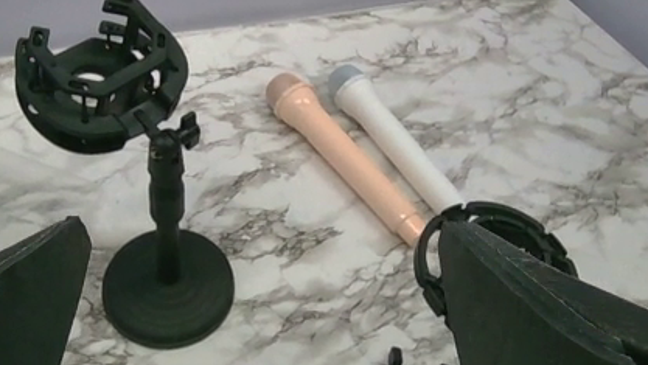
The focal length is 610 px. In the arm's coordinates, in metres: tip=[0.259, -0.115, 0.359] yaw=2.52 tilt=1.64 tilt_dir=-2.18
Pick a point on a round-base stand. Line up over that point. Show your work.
Round-base stand: at (159, 311)
Spot straight below the gripper: below the image
Error right in the image ≈ -0.058 m
Error up in the image ≈ 0.162 m
Image right, in the arm's axes = (cos(yaw), sin(yaw)) = (cos(2.52), sin(2.52)) = (-0.813, 0.582)
Image up, in the arm's axes = (-sin(yaw), cos(yaw)) = (-0.582, -0.813)
Move = error right * image right + error up * image up = -0.058 * (-0.813, 0.582) + 0.162 * (-0.582, -0.813) = (-0.047, -0.165) m
New position = tip + move = (0.259, -0.115) + (-0.047, -0.165) = (0.212, -0.280) m
Length of the move = sqrt((-0.047)^2 + (-0.165)^2) = 0.172 m
Lined up before the move (within 0.02 m)? 0.172 >= 0.02, so no
